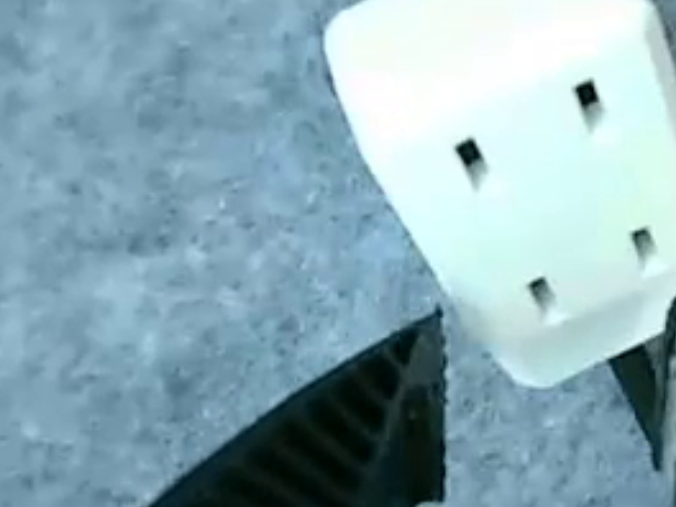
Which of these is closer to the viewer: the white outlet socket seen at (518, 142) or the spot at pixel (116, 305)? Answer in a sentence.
That would be the white outlet socket seen at (518, 142).
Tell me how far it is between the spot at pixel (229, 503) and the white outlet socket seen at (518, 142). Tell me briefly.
Straight line: 4.2 centimetres.
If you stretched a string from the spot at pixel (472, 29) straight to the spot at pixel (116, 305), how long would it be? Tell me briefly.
Looks like 5.5 centimetres.
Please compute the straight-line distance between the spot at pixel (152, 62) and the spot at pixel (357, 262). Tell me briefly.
Around 3.4 centimetres.
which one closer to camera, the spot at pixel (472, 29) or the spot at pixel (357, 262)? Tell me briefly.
Going with the spot at pixel (472, 29).
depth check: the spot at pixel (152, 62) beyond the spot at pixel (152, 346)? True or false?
False
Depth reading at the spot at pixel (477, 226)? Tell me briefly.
Around 11.6 centimetres.
